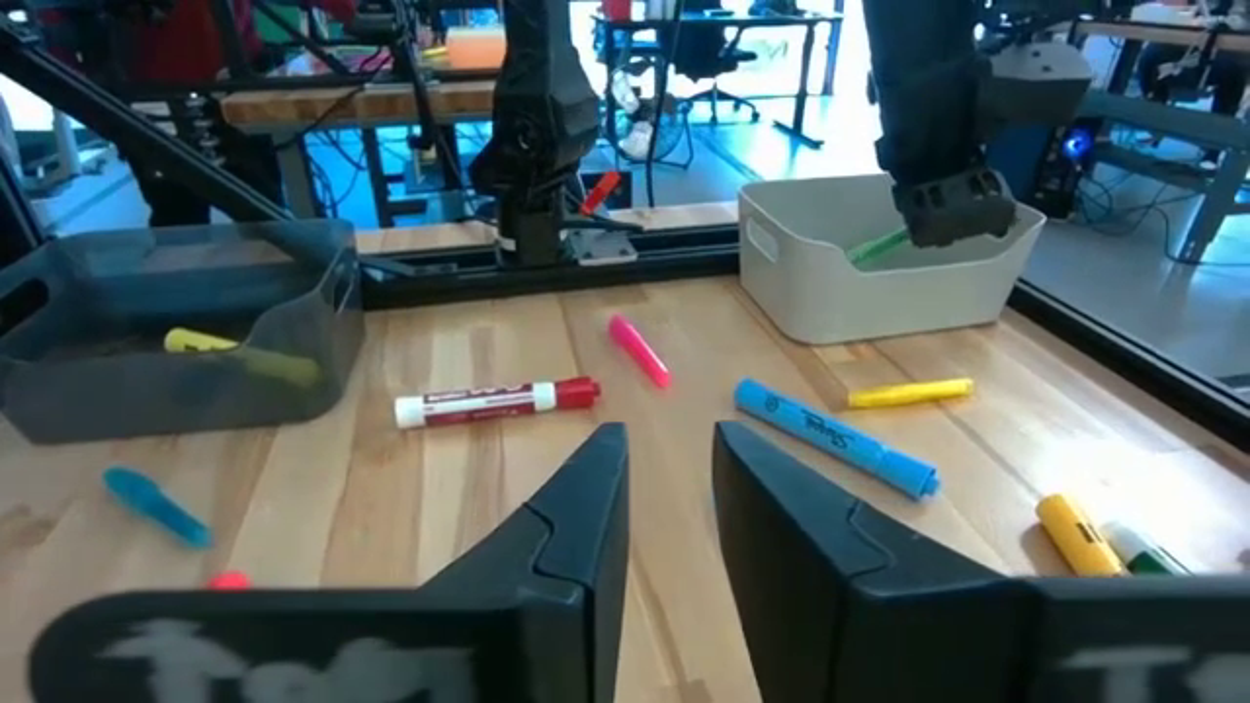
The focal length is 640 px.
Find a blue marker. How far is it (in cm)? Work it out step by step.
Location: (909, 475)
Opposite edges: (738, 390), (937, 490)
Size in pixels = √((937 - 738)² + (490 - 390)²) = 223 px
Actual size ≈ 11.8 cm
Depth = focal length · actual size / size in pixels = 640 · 11.8 / 223 = 33.9 cm
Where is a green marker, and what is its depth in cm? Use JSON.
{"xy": [1147, 559], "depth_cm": 27.1}
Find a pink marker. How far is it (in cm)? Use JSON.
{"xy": [627, 338], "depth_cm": 45.0}
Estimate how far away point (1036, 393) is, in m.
0.40
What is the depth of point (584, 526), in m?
0.07
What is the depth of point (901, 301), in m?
0.45
